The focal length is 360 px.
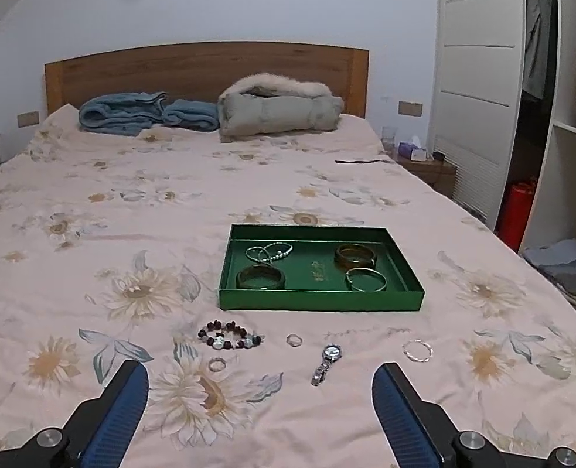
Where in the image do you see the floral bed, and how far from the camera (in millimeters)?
[17, 279], 506 millimeters

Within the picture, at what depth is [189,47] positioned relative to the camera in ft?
5.682

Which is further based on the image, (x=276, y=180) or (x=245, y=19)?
(x=245, y=19)

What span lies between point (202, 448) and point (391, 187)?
0.946 metres

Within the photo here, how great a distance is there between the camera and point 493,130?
1.548 metres

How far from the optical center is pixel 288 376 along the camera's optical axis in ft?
1.270

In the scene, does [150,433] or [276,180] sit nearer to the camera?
[150,433]

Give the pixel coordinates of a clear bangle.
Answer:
(418,350)

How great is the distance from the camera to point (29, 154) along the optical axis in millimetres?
1323

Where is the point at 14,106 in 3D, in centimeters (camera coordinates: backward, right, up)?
(-169.4, -168.4, 86.5)

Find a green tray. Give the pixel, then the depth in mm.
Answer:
(320,300), 495 mm

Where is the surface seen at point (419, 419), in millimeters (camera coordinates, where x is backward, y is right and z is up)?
(-78, 34, -46)

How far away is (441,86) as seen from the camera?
1965 millimetres

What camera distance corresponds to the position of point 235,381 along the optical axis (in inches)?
14.76

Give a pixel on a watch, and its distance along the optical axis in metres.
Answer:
(326, 363), 0.411 metres

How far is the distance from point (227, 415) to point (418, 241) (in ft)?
1.791

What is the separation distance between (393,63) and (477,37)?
56.1 centimetres

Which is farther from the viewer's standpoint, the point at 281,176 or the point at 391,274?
the point at 281,176

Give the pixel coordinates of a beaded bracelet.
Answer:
[229, 336]

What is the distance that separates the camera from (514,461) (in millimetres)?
62

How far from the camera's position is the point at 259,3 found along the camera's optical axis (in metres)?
1.706

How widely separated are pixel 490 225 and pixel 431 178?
0.413m
